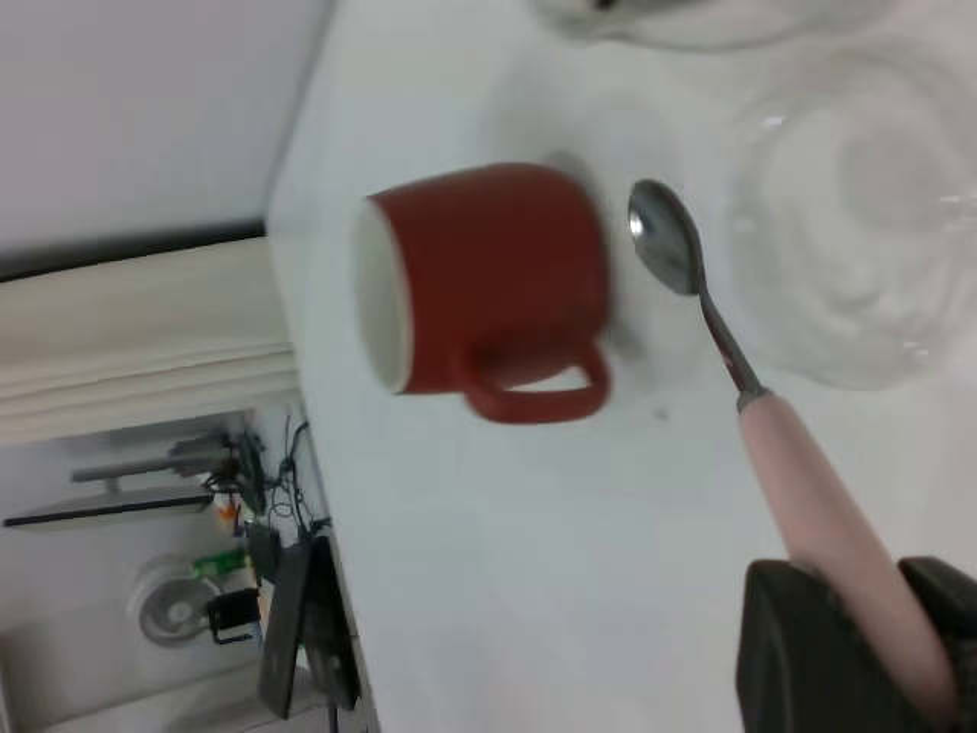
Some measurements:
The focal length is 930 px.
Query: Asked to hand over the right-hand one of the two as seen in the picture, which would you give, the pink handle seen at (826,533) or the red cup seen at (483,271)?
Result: the pink handle
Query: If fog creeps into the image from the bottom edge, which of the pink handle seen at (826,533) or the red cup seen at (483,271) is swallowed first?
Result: the pink handle
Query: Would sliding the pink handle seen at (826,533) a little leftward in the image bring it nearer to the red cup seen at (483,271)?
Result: yes
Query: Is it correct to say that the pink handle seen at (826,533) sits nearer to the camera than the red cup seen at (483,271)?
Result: yes
